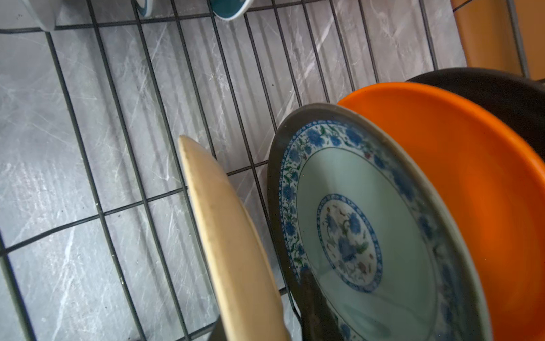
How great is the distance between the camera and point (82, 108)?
0.562 feet

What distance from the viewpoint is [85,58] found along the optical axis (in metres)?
0.17

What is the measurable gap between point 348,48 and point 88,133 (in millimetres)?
239

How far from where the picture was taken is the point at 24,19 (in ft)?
0.53

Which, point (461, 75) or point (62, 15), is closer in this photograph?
point (461, 75)

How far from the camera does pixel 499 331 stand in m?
0.10

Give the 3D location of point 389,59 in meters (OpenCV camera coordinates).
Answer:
(0.126, -0.113, 0.234)

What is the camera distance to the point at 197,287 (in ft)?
0.64

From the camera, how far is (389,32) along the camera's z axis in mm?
233

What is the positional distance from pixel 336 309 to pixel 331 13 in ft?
0.79

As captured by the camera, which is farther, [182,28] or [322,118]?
[182,28]

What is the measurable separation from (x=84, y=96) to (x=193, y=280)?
158mm

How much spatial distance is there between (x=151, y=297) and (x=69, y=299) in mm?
55

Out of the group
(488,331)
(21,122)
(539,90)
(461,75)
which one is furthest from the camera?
(21,122)

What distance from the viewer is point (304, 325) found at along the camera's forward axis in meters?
0.08

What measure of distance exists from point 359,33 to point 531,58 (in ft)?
0.63

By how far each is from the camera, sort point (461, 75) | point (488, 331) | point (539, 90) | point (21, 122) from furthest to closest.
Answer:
point (21, 122)
point (461, 75)
point (539, 90)
point (488, 331)

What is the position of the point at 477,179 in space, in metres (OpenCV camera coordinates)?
(0.088, 0.003, 0.095)

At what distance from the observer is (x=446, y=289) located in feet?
0.26

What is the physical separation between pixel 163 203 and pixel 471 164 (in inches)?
7.81

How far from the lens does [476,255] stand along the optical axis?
0.331 ft

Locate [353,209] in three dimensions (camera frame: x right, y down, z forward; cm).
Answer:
(4.4, 1.9, 12.2)
